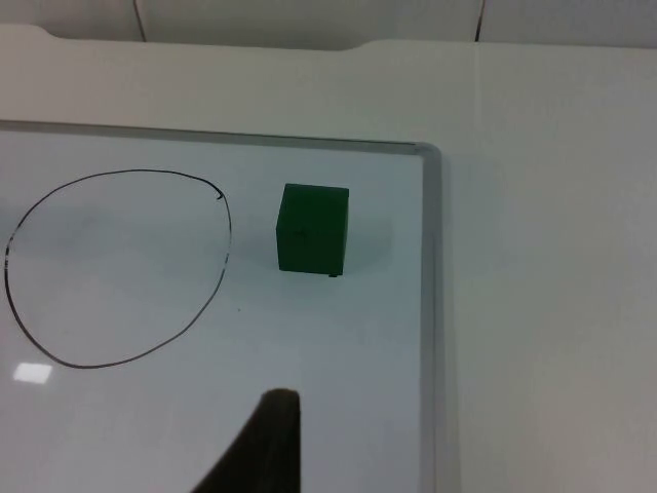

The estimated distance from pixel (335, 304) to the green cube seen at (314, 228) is 61 millimetres.
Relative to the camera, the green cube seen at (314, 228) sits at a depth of 448 millimetres.
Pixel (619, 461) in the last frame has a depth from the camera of 388 millimetres.
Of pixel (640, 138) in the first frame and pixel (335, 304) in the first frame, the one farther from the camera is pixel (640, 138) in the first frame.
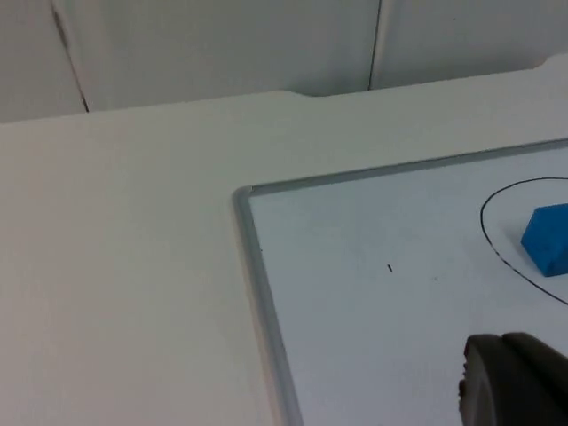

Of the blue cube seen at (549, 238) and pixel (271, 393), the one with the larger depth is the blue cube seen at (549, 238).
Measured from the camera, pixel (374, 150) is 683 millimetres away.
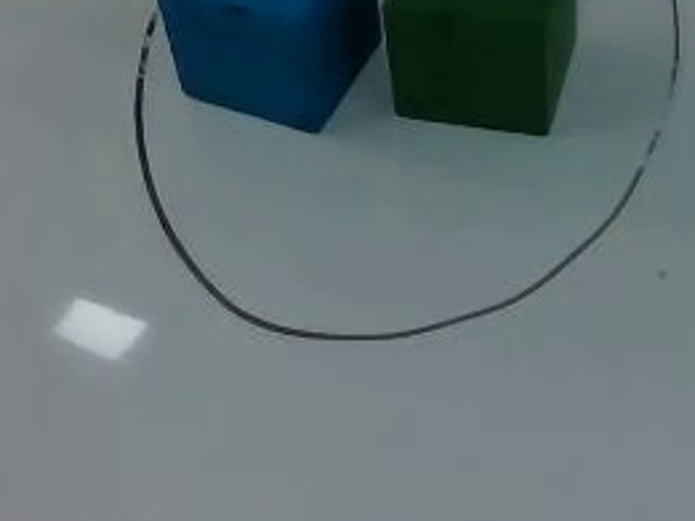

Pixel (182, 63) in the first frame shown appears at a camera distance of 696 millimetres.
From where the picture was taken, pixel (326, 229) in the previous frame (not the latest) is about 581 millimetres away.
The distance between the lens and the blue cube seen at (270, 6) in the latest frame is 479 millimetres.
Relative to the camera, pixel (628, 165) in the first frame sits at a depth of 574 millimetres.
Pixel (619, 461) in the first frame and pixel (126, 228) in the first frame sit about 400 millimetres from each other.
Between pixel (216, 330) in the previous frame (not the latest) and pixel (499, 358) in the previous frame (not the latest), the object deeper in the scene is pixel (216, 330) in the previous frame (not the latest).
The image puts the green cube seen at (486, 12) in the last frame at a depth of 467 millimetres.
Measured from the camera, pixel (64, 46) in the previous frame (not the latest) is 674 millimetres away.
